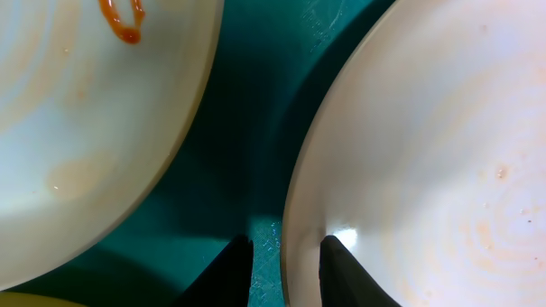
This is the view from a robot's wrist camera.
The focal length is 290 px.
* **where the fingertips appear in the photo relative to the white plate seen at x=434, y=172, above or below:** Below
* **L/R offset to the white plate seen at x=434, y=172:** Right: 2 inches
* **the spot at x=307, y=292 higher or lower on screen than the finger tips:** Lower
